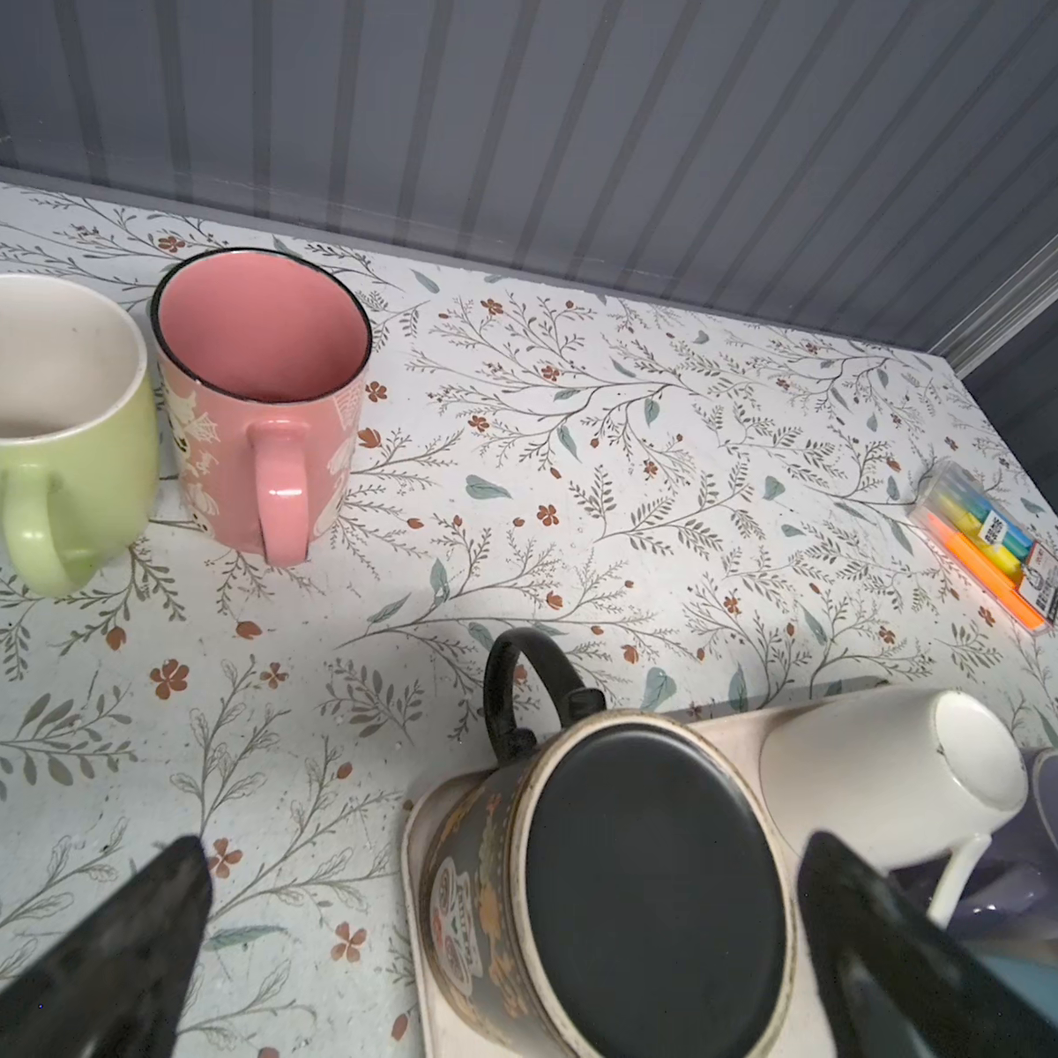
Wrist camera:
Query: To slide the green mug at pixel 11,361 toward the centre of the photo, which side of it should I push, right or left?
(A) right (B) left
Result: B
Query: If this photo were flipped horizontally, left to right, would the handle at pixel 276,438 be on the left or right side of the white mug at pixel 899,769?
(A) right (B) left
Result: A
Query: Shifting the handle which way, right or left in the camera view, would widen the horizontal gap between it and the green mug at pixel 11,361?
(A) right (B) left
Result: A
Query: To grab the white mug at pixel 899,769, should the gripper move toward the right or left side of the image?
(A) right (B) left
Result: A
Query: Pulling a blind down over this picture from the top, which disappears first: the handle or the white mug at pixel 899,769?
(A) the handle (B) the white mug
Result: A
